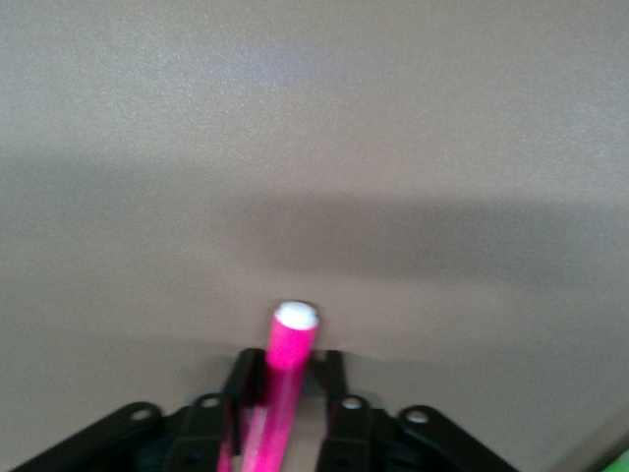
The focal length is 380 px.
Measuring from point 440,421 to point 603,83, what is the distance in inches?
4.97

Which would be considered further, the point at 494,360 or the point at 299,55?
the point at 494,360

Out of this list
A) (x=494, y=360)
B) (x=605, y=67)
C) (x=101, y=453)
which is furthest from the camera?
(x=494, y=360)

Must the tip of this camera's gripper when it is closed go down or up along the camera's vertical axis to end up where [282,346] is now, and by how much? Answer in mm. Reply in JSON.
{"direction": "up", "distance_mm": 20}

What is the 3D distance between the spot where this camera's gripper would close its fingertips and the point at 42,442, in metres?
0.116

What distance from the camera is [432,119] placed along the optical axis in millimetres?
135

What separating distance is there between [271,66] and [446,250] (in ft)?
0.305

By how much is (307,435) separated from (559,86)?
16.7 cm

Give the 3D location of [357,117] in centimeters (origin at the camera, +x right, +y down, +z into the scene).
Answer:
(1.4, -4.3, 13.6)

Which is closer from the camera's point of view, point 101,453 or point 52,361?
point 101,453

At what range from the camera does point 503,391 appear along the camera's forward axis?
156 mm

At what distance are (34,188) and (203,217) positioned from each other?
0.066 metres

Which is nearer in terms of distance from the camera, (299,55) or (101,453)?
(101,453)

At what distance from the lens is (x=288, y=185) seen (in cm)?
14.2

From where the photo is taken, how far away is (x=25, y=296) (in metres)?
0.154

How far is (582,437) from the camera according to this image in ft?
0.521

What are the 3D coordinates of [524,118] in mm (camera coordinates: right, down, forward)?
(74, -42, 134)

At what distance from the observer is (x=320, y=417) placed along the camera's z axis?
0.161 metres

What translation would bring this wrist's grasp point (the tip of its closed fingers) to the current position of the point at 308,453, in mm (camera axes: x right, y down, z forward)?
(7, 35, 1)

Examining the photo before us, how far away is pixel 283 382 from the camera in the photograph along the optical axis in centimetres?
14.2

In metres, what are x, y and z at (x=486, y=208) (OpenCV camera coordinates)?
(0.063, -0.011, 0.141)

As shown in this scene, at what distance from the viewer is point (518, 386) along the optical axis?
6.11 inches

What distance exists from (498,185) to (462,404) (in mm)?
91

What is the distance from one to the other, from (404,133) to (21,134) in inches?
5.60

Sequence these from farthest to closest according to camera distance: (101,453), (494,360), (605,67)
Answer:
(494,360) > (605,67) > (101,453)

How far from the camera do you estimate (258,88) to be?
0.135 meters

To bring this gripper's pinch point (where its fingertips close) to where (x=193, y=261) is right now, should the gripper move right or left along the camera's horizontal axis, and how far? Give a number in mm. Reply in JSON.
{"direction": "left", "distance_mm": 38}
